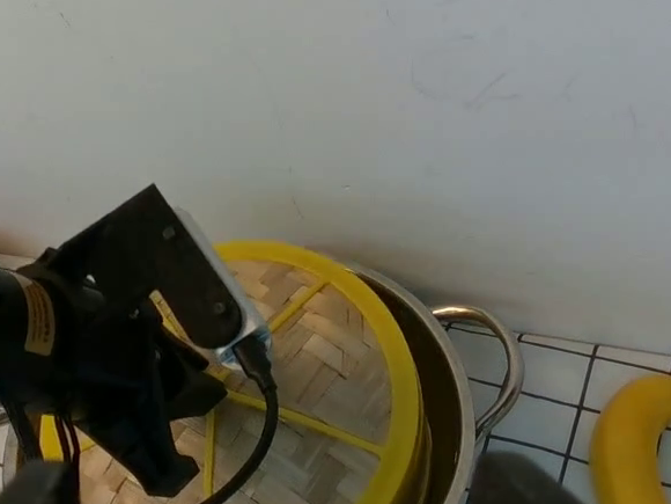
In this image, the depth of the spot at pixel 153,444 is roughly 52 centimetres.
The distance of the spot at pixel 60,249 from the spot at pixel 174,296 is about 6 centimetres.
The distance from the camera to the spot at pixel 174,296 comes out to 48 centimetres.
Between the spot at pixel 312,170 and the spot at pixel 60,249, the greater distance from the camera belongs to the spot at pixel 312,170.
